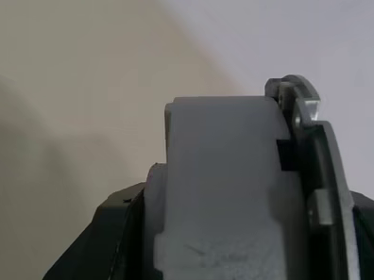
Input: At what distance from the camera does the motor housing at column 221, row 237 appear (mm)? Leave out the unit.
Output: 63
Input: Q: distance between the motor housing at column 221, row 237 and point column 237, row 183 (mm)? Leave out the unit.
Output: 11
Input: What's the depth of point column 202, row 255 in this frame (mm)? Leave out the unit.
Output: 62
